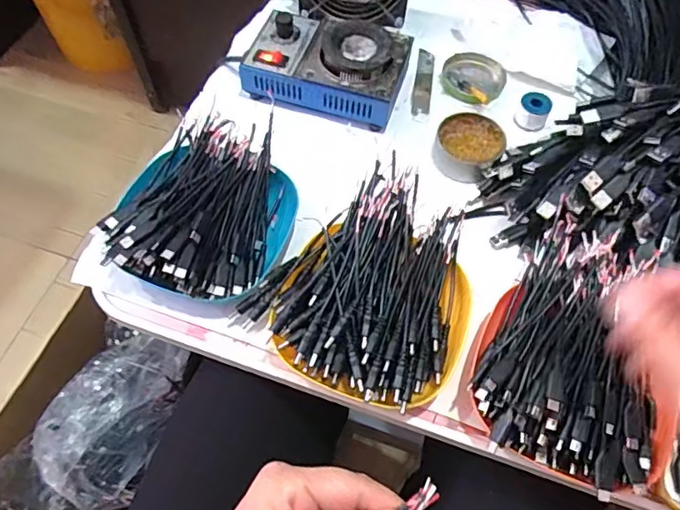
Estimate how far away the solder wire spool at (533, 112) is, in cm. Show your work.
Opposite edges: (540, 92), (525, 130)
True span ≈ 4.1 cm
Span in pixels = √((540 - 525)² + (130 - 92)²) = 41 px
Focal length ≈ 550 px
Distance from the camera = focal length · true span / span in pixels = 550 · 4.1 / 41 = 55.0 cm
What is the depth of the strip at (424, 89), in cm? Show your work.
Opposite edges: (426, 50), (418, 120)
True span ≈ 7.4 cm
Span in pixels = √((426 - 418)² + (120 - 50)²) = 70 px
Distance from the camera = focal length · true span / span in pixels = 550 · 7.4 / 70 = 58.1 cm
